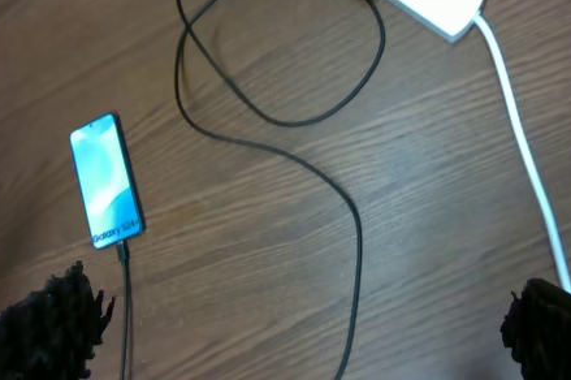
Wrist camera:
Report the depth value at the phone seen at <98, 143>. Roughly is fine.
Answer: 21 in
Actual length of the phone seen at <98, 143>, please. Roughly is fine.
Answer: 6 in
